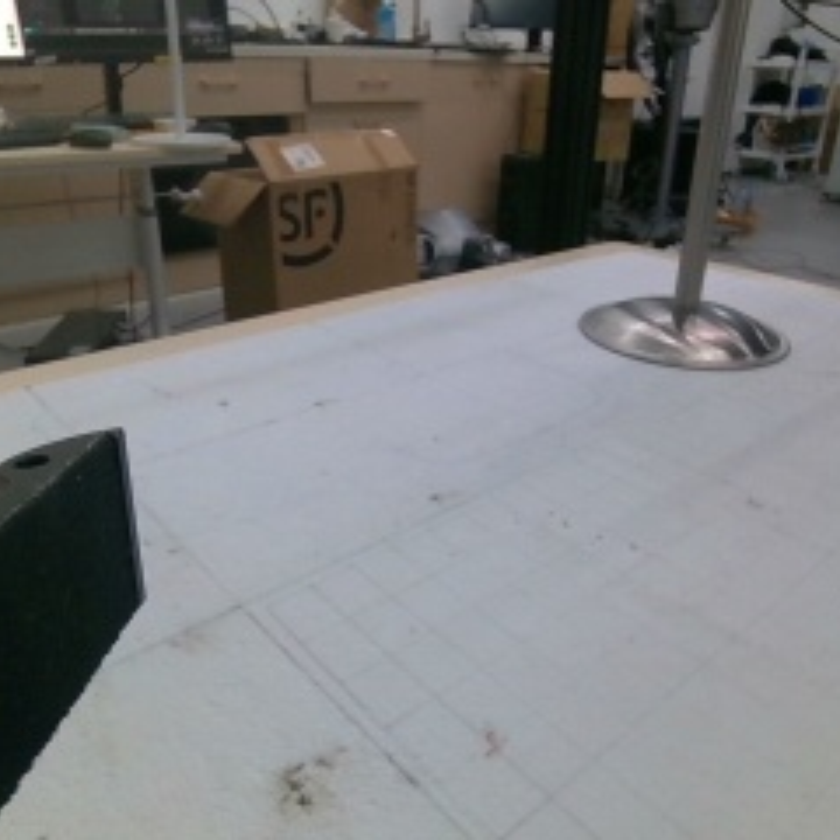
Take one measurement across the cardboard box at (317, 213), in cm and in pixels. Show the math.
Actual size: about 52.6 cm
Edge pixels: (218, 234), (413, 193)
Size in pixels = sqrt((413 - 218)^2 + (234 - 193)^2) = 199 px
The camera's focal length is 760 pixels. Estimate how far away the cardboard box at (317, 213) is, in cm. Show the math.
Distance = focal length * actual size / size in pixels = 760 * 52.6 / 199 = 200.9 cm
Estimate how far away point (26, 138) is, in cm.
154.3
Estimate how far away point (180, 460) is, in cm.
37.8
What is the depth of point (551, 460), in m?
0.390
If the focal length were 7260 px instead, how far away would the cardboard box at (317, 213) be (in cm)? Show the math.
Distance = focal length * actual size / size in pixels = 7260 * 52.6 / 199 = 1919.0 cm
